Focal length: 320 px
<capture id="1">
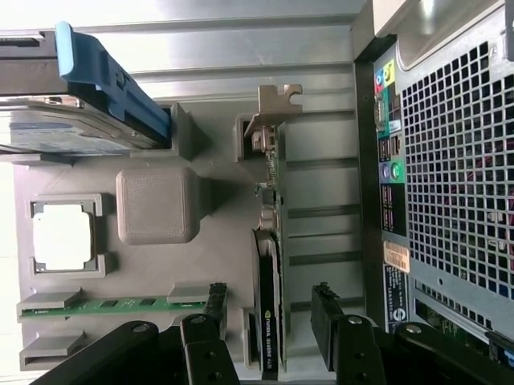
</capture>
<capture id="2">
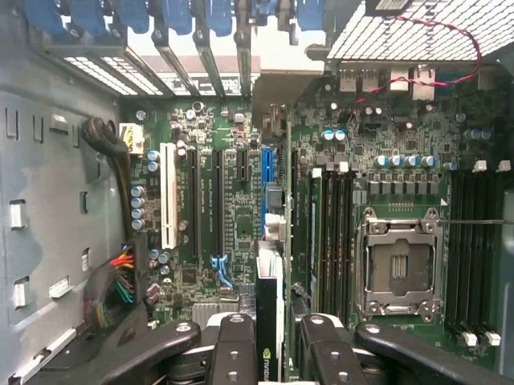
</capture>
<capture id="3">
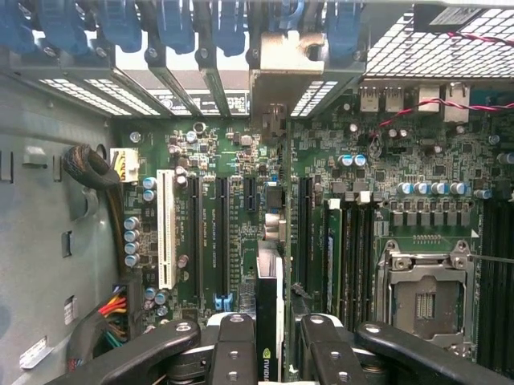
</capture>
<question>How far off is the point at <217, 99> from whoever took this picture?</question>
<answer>18.5 cm</answer>
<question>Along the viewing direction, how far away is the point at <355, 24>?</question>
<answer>11.2 cm</answer>
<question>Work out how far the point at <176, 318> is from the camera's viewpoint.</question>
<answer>24.2 cm</answer>
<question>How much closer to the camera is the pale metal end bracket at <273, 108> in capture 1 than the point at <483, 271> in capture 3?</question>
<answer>10.7 cm</answer>
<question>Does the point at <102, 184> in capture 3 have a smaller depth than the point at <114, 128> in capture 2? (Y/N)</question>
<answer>Y</answer>
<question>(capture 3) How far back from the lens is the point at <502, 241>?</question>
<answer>24.2 cm</answer>
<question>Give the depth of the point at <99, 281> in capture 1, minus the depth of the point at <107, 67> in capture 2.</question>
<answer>7.0 cm</answer>
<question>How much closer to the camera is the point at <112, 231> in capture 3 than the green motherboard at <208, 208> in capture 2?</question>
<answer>3.5 cm</answer>
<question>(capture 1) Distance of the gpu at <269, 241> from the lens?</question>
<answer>18.7 cm</answer>
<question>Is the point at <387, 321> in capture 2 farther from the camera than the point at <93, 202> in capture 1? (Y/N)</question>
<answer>Y</answer>
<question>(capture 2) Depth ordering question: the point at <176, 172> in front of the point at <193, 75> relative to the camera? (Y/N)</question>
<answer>N</answer>
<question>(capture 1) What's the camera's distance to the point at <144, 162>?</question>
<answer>25.0 cm</answer>
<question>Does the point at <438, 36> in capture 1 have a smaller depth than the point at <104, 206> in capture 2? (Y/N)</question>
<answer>Y</answer>
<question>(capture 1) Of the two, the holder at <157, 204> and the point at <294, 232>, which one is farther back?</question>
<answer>the point at <294, 232></answer>
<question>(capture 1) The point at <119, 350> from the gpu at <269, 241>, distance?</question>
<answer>11.3 cm</answer>
